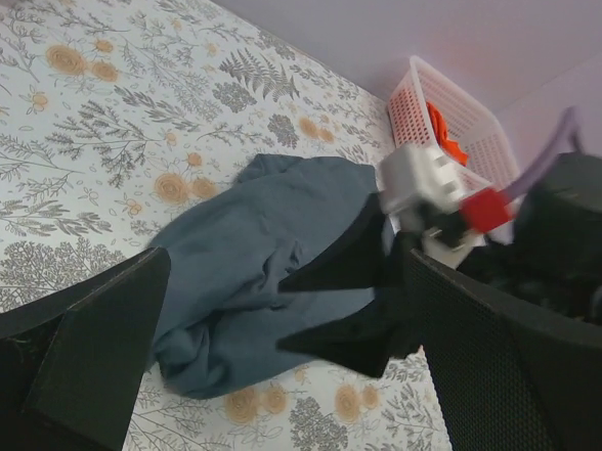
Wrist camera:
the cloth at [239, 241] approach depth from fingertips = 18.8 centimetres
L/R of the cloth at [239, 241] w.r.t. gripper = left
